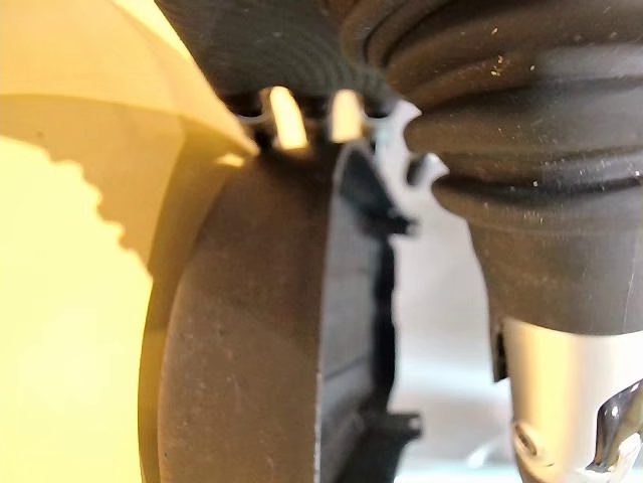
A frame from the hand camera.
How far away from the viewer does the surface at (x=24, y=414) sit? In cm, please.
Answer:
6.9 cm
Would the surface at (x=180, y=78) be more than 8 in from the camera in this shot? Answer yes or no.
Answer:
no
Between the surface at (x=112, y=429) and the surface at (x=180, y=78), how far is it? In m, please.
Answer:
0.116 m
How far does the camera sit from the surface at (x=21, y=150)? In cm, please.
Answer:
6.4 cm
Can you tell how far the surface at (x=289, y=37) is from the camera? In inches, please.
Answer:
2.8 in
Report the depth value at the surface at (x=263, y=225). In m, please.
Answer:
0.087 m
